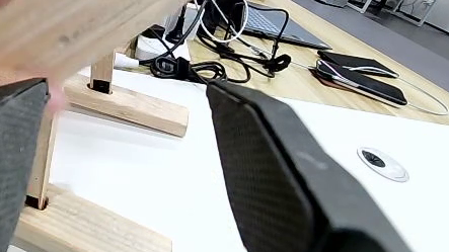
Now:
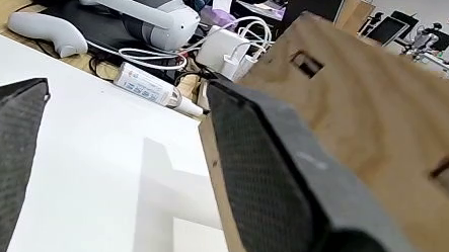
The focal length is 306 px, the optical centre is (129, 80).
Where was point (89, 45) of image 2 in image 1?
hidden
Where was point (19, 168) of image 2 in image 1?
on the gripper
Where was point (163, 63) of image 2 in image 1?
hidden
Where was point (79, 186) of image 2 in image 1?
hidden
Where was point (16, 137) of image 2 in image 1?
on the gripper
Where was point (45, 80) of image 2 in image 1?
on the gripper
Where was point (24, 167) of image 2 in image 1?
on the gripper
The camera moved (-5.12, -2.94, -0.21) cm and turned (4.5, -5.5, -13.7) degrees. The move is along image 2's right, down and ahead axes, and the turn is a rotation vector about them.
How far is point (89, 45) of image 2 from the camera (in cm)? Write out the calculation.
In image 1: hidden, so can't triangulate
Estimated depth ≈ 53.9 cm
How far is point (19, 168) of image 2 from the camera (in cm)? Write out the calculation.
In image 1: it moves with the camera, so can't triangulate
Estimated depth ≈ 7.9 cm
